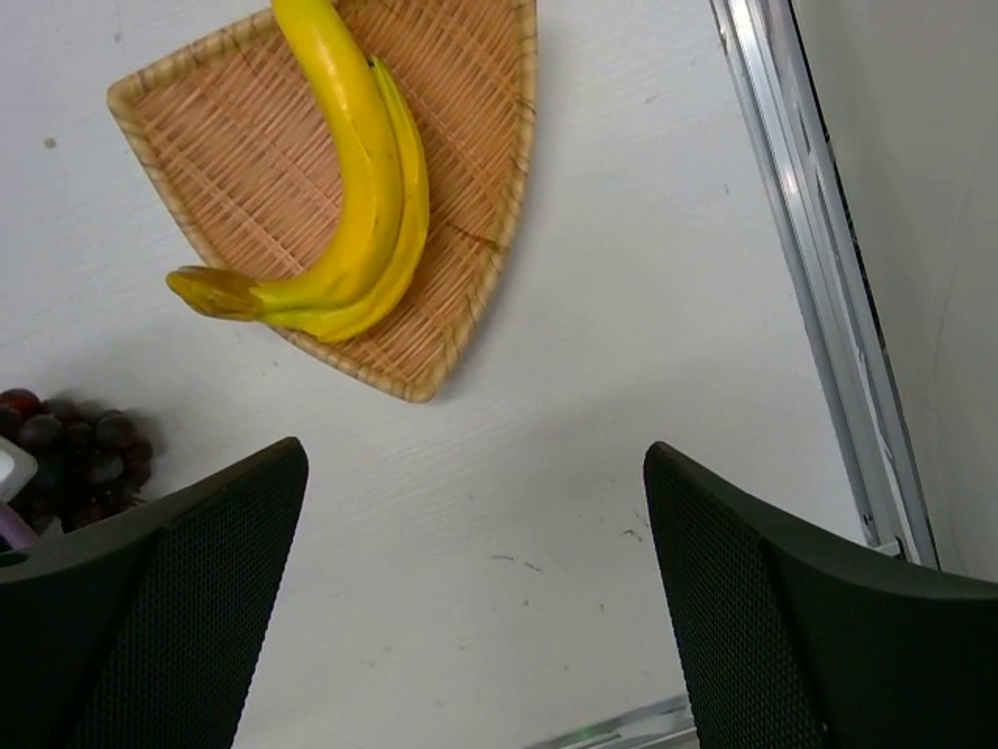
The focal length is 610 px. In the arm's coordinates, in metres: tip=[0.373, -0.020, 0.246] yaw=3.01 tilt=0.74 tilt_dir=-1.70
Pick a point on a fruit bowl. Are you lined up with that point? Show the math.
Fruit bowl: at (460, 108)
Spot straight below the gripper: (491, 357)
Gap right in the image ≈ -0.017 m
Gap up in the image ≈ 0.137 m
Image right, in the arm's axes = (cos(yaw), sin(yaw)) = (cos(3.01), sin(3.01)) = (-0.991, 0.131)
Image up, in the arm's axes = (-sin(yaw), cos(yaw)) = (-0.131, -0.991)
Move = gap right × image right + gap up × image up = -0.017 × (-0.991, 0.131) + 0.137 × (-0.131, -0.991) = (-0.001, -0.138) m
Goal = tip + move = (0.373, -0.020) + (-0.001, -0.138) = (0.372, -0.158) m
Distance to move = √((-0.001)² + (-0.138)²) = 0.138 m
Lined up (within 0.02 m)? 0.138 ≥ 0.02, so no
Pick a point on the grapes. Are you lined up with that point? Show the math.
Grapes: at (70, 451)
Spot straight below the gripper: (491, 357)
Gap right in the image ≈ -0.232 m
Gap up in the image ≈ -0.050 m
Image right, in the arm's axes = (cos(yaw), sin(yaw)) = (cos(3.01), sin(3.01)) = (-0.991, 0.131)
Image up, in the arm's axes = (-sin(yaw), cos(yaw)) = (-0.131, -0.991)
Move = gap right × image right + gap up × image up = -0.232 × (-0.991, 0.131) + (-0.050) × (-0.131, -0.991) = (0.236, 0.019) m
Goal = tip + move = (0.373, -0.020) + (0.236, 0.019) = (0.609, -0.001) m
Distance to move = √(0.236² + 0.019²) = 0.237 m
Lined up (within 0.02 m)? 0.237 ≥ 0.02, so no
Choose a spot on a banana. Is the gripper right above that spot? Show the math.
Banana: at (351, 189)
Spot straight below the gripper: (491, 357)
Gap right in the image ≈ -0.064 m
Gap up in the image ≈ 0.086 m
Image right, in the arm's axes = (cos(yaw), sin(yaw)) = (cos(3.01), sin(3.01)) = (-0.991, 0.131)
Image up, in the arm's axes = (-sin(yaw), cos(yaw)) = (-0.131, -0.991)
Move = gap right × image right + gap up × image up = -0.064 × (-0.991, 0.131) + 0.086 × (-0.131, -0.991) = (0.052, -0.094) m
Goal = tip + move = (0.373, -0.020) + (0.052, -0.094) = (0.425, -0.114) m
Distance to move = √(0.052² + (-0.094)²) = 0.107 m
Lined up (within 0.02 m)? 0.107 ≥ 0.02, so no
